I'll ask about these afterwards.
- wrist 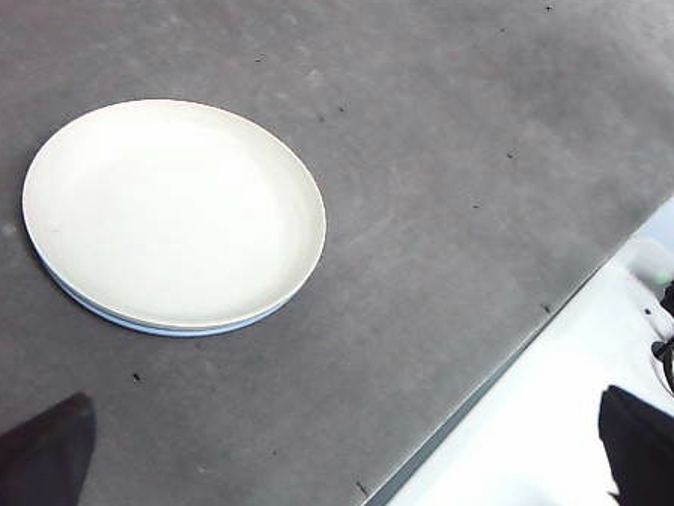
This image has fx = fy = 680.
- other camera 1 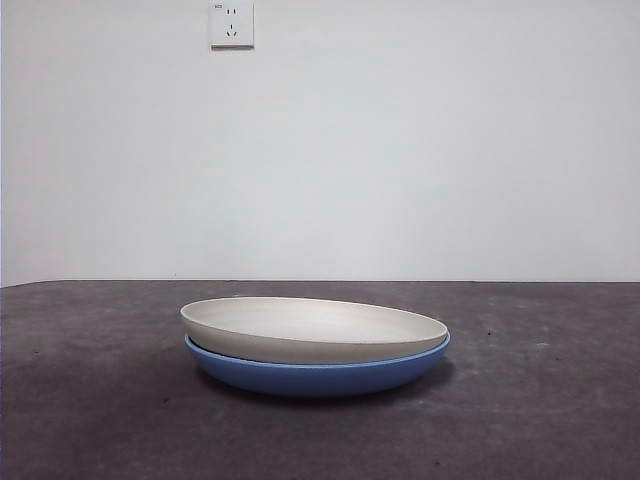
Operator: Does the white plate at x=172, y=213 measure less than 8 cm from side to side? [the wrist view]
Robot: nope
